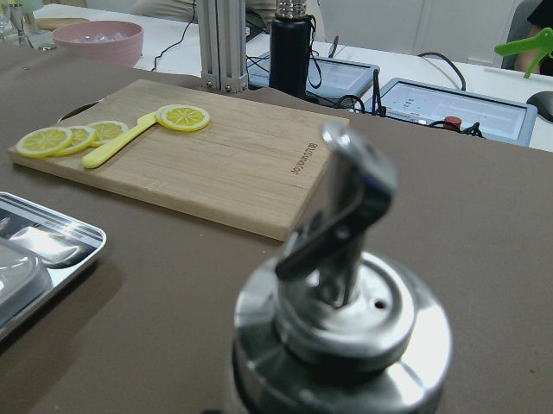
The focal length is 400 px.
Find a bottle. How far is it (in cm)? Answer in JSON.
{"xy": [290, 26], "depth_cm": 66.5}
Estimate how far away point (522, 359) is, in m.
0.270
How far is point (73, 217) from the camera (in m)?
0.371
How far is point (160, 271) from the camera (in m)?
0.322
